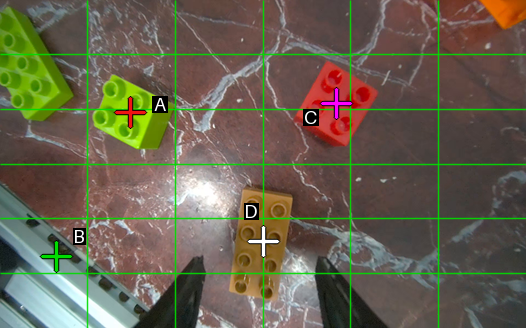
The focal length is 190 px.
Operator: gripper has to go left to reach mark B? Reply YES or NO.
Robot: YES
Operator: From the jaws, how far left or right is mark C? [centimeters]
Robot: right: 4.1 centimeters
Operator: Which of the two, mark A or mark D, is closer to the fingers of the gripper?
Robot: mark D
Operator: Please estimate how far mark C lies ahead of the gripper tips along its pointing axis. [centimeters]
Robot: 3.9 centimeters
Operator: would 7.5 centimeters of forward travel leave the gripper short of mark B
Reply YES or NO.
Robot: NO
